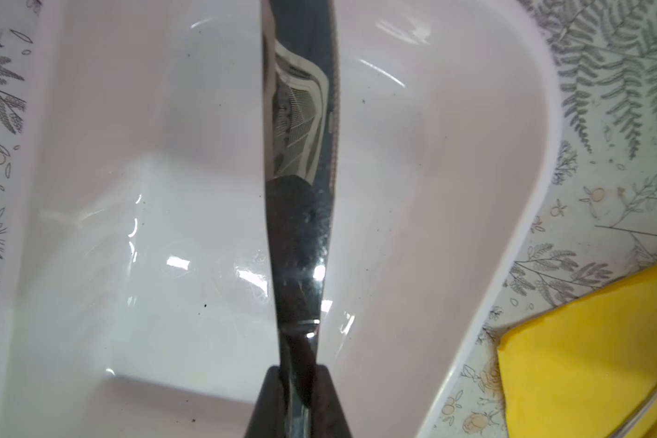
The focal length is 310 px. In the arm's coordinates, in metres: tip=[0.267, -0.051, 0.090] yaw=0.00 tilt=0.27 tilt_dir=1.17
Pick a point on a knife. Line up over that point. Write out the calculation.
Knife: pixel (297, 432)
Spot straight below the gripper: (279, 265)
Offset right in the image ≈ 0.000 m
Offset up in the image ≈ -0.004 m
Image right, in the arm's axes = (cos(yaw), sin(yaw)) = (cos(0.00), sin(0.00)) = (1.000, 0.000)
Image up, in the arm's axes = (-sin(yaw), cos(yaw)) = (0.000, 1.000)
Move = offset right × image right + offset up × image up = 0.000 × (1.000, 0.000) + (-0.004) × (0.000, 1.000) = (0.000, -0.004) m
Target = tip + move = (0.267, -0.051) + (0.000, -0.004) = (0.267, -0.055) m
Length of the move = √(0.000² + (-0.004)²) = 0.004 m
Lined up already (within 0.02 m)? 0.004 < 0.02, so yes
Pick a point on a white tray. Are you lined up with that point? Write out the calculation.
White tray: pixel (136, 345)
Spot straight below the gripper: (279, 265)
Offset right in the image ≈ -0.081 m
Offset up in the image ≈ -0.041 m
Image right, in the arm's axes = (cos(yaw), sin(yaw)) = (cos(0.00), sin(0.00)) = (1.000, 0.000)
Image up, in the arm's axes = (-sin(yaw), cos(yaw)) = (0.000, 1.000)
Move = offset right × image right + offset up × image up = -0.081 × (1.000, 0.000) + (-0.041) × (0.000, 1.000) = (-0.081, -0.041) m
Target = tip + move = (0.267, -0.051) + (-0.081, -0.041) = (0.186, -0.092) m
Length of the move = √((-0.081)² + (-0.041)²) = 0.091 m
Lined up (within 0.02 m)? 0.091 ≥ 0.02, so no
